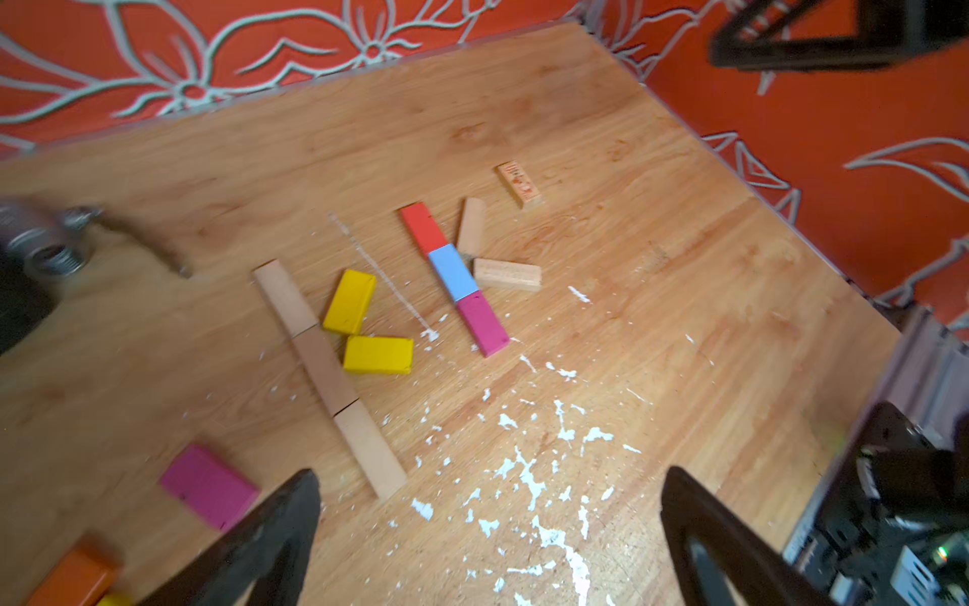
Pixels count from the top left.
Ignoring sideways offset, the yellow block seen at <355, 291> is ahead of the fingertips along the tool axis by 23.3 cm.
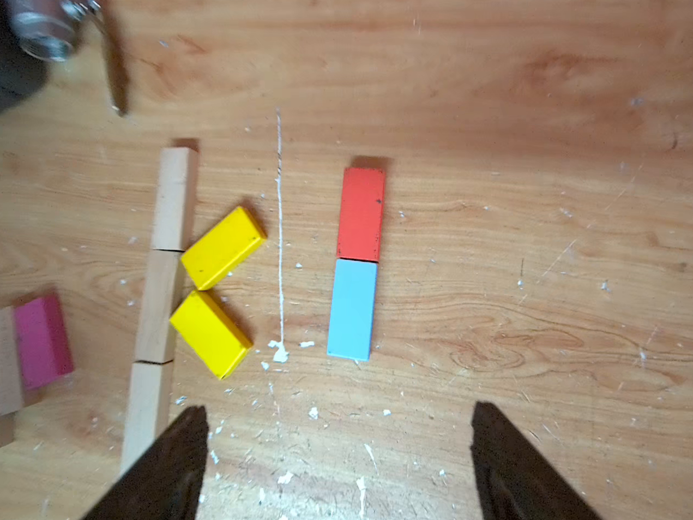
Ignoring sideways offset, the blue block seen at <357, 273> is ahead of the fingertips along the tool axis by 14.8 cm.
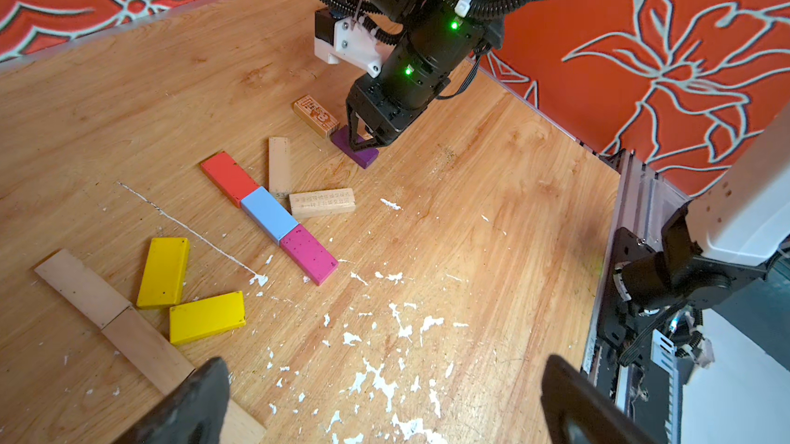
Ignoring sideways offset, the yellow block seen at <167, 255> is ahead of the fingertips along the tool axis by 17.4 cm.
